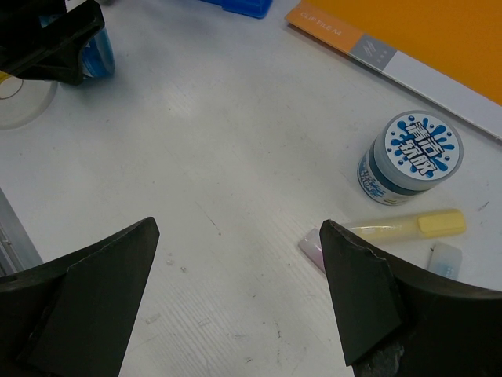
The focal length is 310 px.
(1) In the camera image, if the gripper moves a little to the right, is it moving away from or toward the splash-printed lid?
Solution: toward
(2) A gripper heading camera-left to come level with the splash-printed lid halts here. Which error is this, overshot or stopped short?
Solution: overshot
